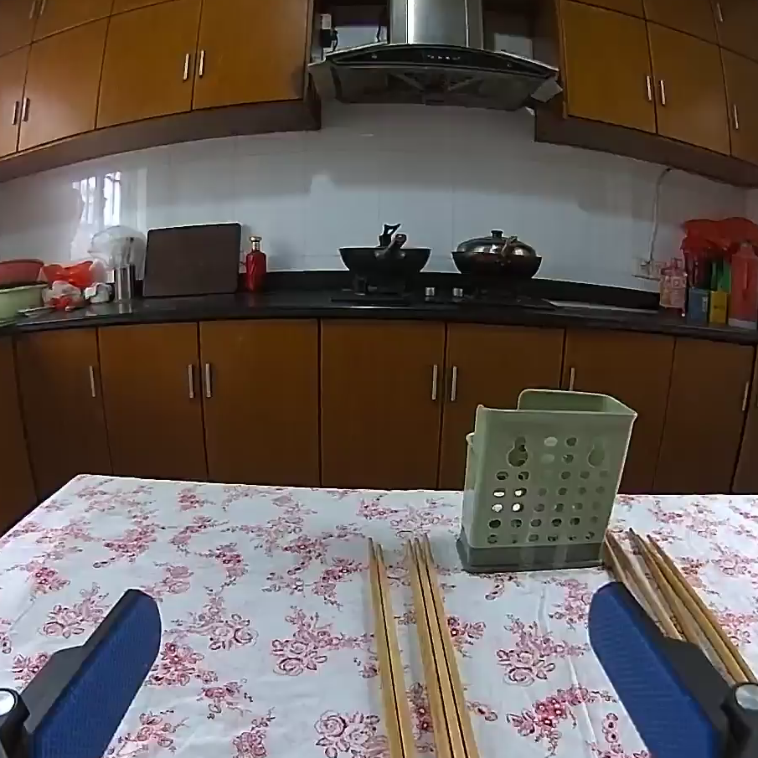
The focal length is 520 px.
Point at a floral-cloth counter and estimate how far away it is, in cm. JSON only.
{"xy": [225, 737], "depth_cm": 23.8}
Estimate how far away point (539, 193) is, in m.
1.849
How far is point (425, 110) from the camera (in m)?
1.754
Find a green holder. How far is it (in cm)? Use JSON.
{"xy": [536, 480], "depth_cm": 38.5}
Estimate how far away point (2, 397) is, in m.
1.438
